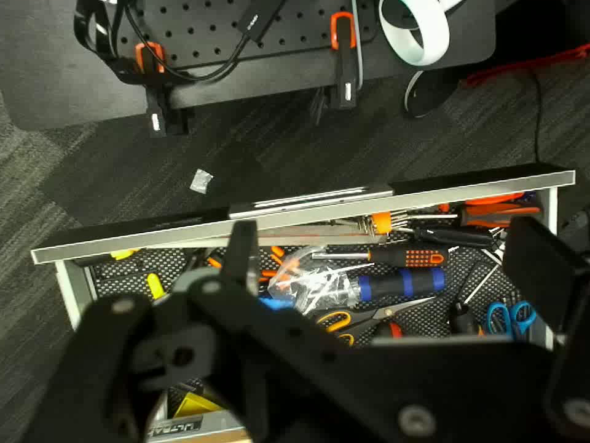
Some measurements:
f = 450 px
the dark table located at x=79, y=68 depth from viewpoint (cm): 60
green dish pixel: no green dish visible
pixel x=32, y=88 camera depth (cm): 61
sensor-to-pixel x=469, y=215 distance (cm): 61
